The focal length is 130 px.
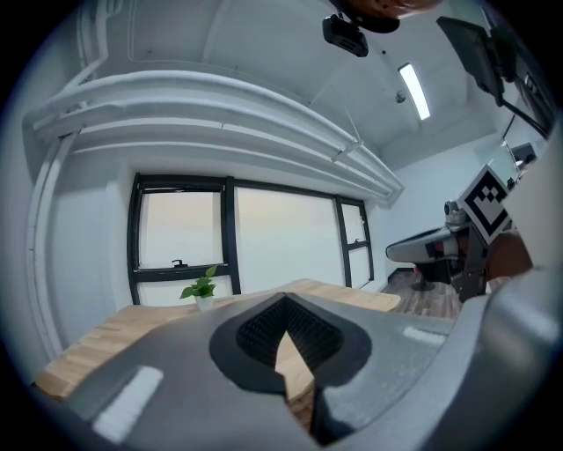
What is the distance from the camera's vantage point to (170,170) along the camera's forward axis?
0.92m

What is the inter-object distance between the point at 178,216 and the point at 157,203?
0.759 feet

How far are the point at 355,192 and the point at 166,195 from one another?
2.50 meters

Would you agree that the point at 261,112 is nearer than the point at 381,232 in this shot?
Yes

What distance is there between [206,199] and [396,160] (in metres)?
3.92

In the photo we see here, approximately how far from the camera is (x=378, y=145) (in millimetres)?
2544

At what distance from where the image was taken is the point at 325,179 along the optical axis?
155.4 cm

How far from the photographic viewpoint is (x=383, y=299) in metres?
0.49

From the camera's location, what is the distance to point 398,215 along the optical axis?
2.52 metres

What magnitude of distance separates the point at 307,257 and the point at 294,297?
1.58m

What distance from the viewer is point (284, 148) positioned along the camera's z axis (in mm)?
1217

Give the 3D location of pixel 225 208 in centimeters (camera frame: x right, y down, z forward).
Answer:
(-51.1, -18.0, 116.7)

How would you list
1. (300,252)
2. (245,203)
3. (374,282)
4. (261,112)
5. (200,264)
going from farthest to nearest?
(374,282) → (300,252) → (245,203) → (200,264) → (261,112)

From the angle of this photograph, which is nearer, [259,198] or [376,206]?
[259,198]

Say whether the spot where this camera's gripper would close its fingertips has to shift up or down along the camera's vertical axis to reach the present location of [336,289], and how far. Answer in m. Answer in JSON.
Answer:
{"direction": "down", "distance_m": 0.329}

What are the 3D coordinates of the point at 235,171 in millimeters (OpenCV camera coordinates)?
(-425, -527, 1148)

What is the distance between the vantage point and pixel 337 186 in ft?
5.64

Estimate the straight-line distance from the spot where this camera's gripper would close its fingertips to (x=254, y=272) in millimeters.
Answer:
1243

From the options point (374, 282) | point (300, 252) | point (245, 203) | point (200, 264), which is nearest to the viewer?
point (200, 264)

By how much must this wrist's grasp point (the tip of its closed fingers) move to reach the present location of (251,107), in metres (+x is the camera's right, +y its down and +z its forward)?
(-0.225, -0.934, 0.649)

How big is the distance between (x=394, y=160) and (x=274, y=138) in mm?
3209

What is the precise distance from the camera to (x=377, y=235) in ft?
7.56

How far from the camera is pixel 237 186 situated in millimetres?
1300

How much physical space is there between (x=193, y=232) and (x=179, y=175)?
552 millimetres

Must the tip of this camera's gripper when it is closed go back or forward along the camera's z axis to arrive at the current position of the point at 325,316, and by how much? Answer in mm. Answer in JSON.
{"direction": "back", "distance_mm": 40}

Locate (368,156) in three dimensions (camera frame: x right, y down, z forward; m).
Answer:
(1.049, -0.862, 1.320)

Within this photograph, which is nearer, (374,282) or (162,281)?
(162,281)
